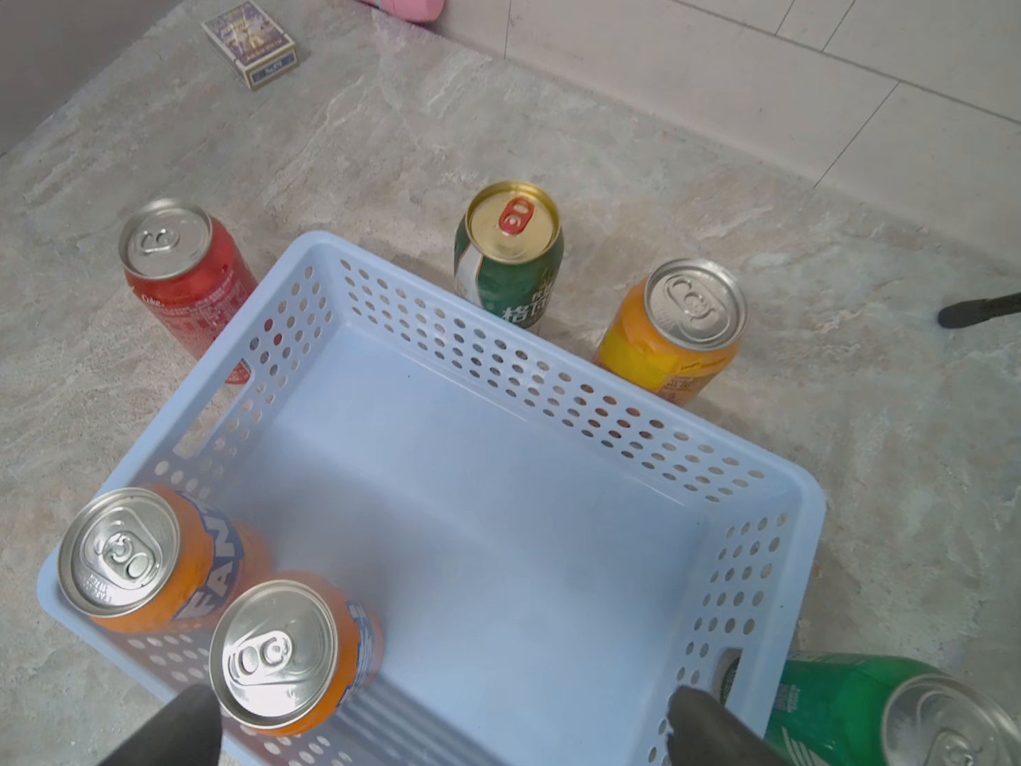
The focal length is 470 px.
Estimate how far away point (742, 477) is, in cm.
27.0
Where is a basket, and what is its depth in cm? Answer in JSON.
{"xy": [576, 545], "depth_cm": 31.9}
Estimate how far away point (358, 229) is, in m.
0.42
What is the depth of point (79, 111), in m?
0.48
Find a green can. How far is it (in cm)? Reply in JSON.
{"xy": [507, 240], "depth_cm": 27.0}
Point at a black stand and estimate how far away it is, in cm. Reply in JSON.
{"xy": [965, 313], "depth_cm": 35.5}
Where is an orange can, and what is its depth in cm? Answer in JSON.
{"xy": [160, 562], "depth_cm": 21.0}
